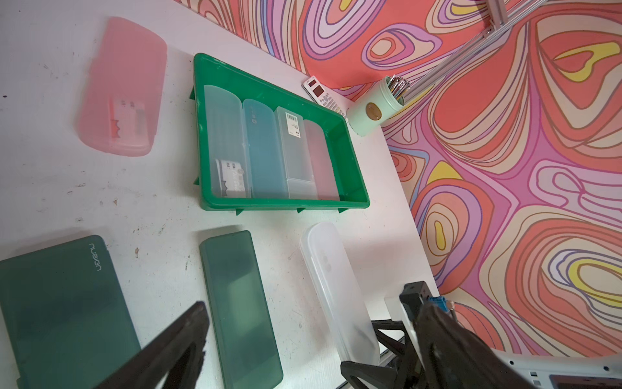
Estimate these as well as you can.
What side-to-side motion aligns the claw with the pink case located at (117,119), in cm?
24.9 cm left.
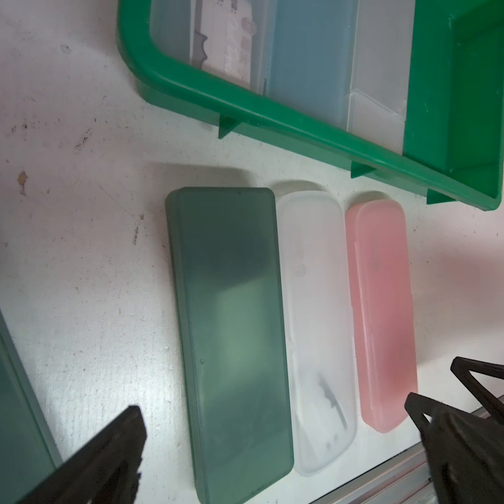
What side-to-side motion aligns the claw with the pink case located at (375,220), in cm?
8.6 cm right.
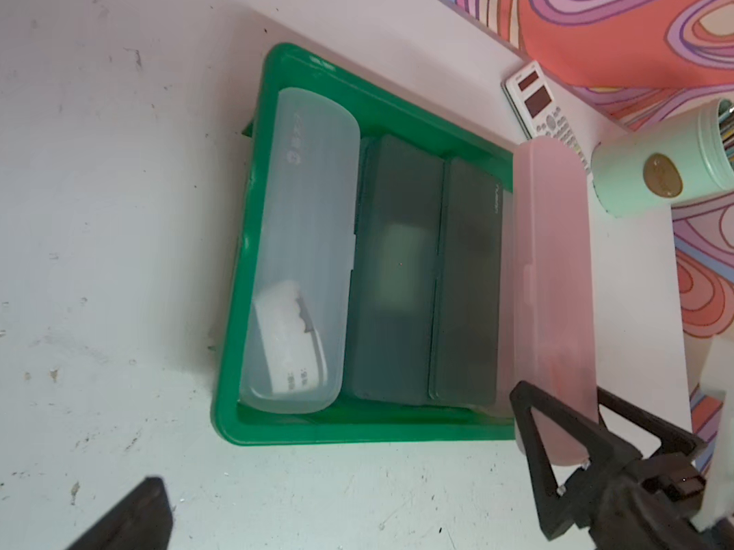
What side-to-side motion aligns the claw with the pink case located at (551,347), in cm?
11.9 cm right.
